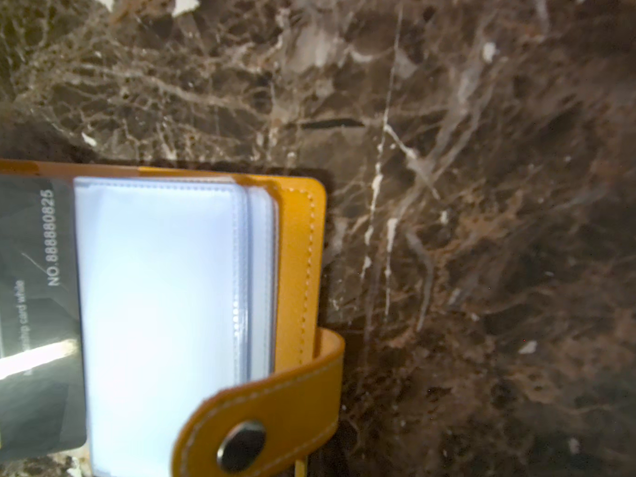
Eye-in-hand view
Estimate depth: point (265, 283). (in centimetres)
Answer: 8.5 centimetres
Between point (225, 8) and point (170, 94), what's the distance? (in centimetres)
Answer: 2.8 centimetres
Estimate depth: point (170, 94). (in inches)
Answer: 3.7 inches
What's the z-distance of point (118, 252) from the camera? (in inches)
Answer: 3.5 inches
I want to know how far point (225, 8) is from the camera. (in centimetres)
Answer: 8.9 centimetres
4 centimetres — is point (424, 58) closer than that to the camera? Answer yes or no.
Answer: no
